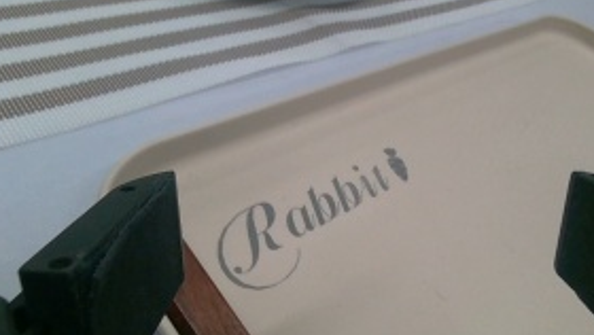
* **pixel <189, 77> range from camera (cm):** 22.4
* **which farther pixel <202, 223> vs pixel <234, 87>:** pixel <234, 87>
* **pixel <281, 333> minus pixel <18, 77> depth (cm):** -5.7
